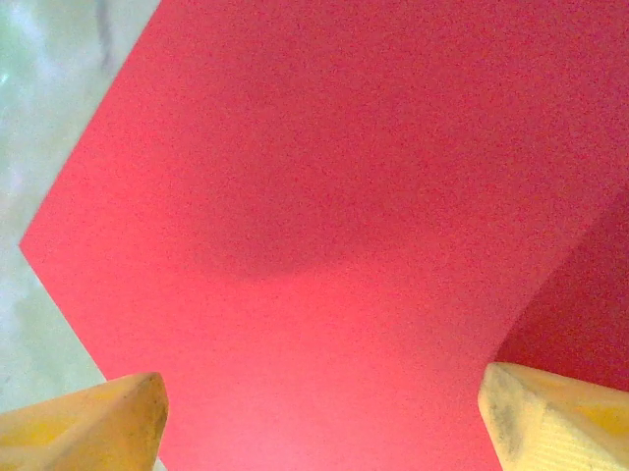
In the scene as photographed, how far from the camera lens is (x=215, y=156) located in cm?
11.0

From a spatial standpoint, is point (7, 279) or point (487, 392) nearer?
point (487, 392)

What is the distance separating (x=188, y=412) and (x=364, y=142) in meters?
0.117

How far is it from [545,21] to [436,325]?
0.068 meters

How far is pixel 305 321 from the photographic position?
0.108m

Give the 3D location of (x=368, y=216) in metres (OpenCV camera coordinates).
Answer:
(0.012, -0.005, 0.093)

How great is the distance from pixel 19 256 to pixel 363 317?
0.515 ft

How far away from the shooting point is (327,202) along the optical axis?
0.097 m

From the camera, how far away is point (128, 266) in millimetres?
136

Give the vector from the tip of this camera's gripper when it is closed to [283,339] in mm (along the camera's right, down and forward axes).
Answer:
(-12, -6, 20)

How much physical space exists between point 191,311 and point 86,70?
87mm

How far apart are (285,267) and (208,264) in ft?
0.092

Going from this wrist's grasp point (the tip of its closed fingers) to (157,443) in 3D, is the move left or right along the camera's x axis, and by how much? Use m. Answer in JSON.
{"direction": "left", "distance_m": 0.039}

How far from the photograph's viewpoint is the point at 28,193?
0.499 feet

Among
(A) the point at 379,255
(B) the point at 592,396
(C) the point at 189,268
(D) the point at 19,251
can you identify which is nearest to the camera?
(B) the point at 592,396

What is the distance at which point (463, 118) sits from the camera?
79mm

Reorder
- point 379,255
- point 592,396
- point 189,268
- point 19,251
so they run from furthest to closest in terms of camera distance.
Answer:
point 19,251 → point 189,268 → point 379,255 → point 592,396

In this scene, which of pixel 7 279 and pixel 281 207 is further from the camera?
pixel 7 279

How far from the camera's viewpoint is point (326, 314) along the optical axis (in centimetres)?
10.5

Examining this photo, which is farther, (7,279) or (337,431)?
(7,279)

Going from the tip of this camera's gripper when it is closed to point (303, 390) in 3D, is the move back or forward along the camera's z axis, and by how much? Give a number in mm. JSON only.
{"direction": "forward", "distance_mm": 22}

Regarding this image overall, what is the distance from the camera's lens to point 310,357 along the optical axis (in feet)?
0.362

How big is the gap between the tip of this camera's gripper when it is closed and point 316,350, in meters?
0.016

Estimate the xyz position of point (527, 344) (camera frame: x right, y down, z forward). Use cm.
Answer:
(4.7, 2.4, 8.4)

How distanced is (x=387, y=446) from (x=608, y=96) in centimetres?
10.0

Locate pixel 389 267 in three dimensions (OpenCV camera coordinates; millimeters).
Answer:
(18, 8, 94)

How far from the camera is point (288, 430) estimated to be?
0.122m
